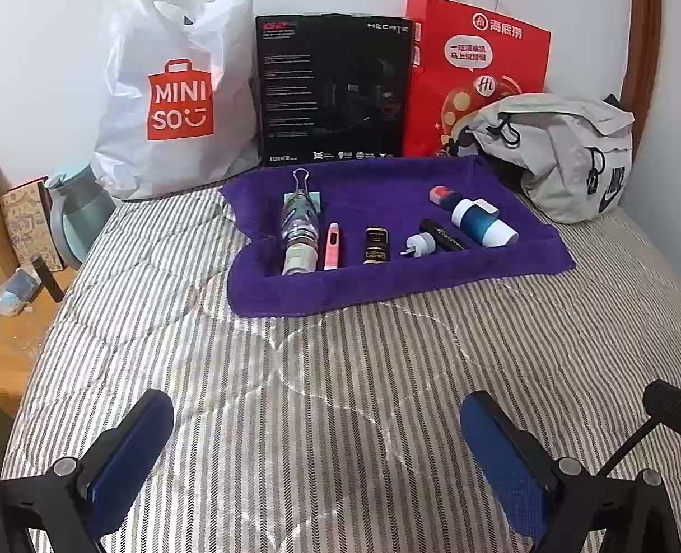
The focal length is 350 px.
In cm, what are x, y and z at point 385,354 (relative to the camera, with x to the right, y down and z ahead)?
(3.6, 6.1, 26.5)

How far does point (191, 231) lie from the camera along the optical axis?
0.378m

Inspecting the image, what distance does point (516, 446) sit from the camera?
73 millimetres

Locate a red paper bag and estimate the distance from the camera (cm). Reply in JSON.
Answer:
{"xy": [480, 69], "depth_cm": 39.4}

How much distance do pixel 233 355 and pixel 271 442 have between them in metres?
0.080

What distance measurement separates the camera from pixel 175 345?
0.261m

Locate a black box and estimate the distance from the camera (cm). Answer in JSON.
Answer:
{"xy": [331, 91], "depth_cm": 42.6}

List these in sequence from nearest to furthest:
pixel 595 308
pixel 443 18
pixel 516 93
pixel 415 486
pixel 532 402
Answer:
pixel 415 486
pixel 532 402
pixel 595 308
pixel 443 18
pixel 516 93

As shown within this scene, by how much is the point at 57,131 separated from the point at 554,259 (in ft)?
2.657

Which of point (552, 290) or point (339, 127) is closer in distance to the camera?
point (552, 290)

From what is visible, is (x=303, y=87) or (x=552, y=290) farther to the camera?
(x=303, y=87)

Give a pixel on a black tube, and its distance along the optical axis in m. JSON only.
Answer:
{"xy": [446, 235], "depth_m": 0.359}

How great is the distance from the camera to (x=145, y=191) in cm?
41.3

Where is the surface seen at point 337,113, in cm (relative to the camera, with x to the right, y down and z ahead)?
(-0.1, -23.2, 45.0)

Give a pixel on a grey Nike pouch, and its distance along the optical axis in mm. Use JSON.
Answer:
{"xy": [564, 153], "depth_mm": 369}

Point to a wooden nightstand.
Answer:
(8, 348)

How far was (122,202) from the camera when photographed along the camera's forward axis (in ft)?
1.427

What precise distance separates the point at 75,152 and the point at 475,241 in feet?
2.223

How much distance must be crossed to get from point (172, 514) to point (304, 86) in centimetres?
48.9

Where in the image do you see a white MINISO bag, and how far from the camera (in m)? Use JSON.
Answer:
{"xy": [176, 91], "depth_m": 0.333}

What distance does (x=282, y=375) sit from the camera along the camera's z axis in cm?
24.8

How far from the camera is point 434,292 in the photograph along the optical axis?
12.42 inches

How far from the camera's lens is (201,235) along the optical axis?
373mm
